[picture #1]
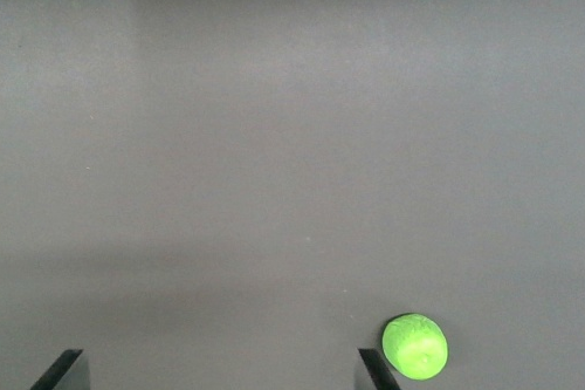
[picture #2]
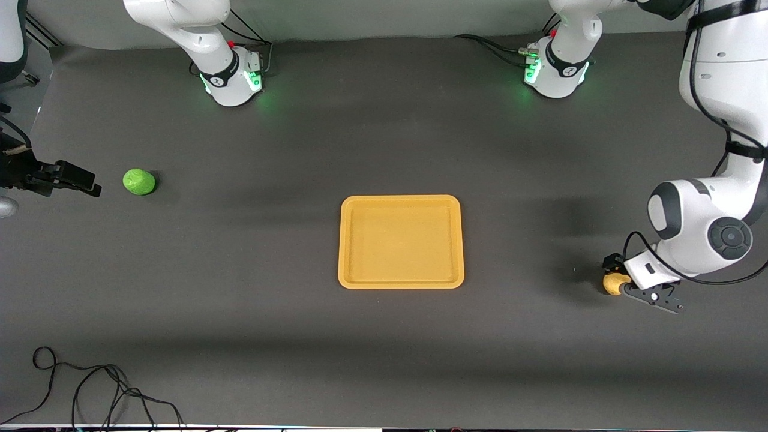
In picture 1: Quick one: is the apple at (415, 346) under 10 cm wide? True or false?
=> true
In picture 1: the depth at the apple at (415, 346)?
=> about 53.6 cm
